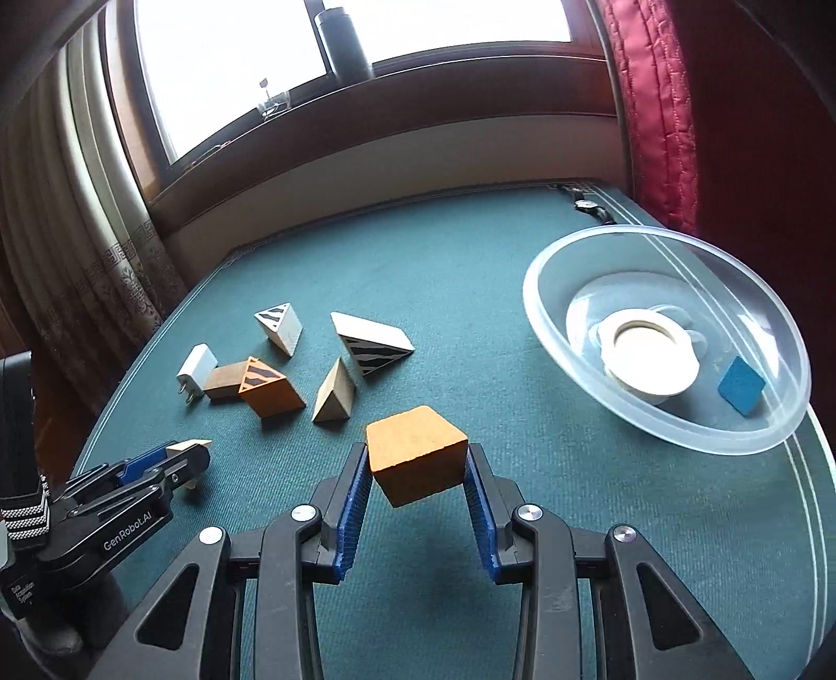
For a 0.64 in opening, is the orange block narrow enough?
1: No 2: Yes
1

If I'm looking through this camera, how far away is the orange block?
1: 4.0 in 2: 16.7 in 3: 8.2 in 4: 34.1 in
1

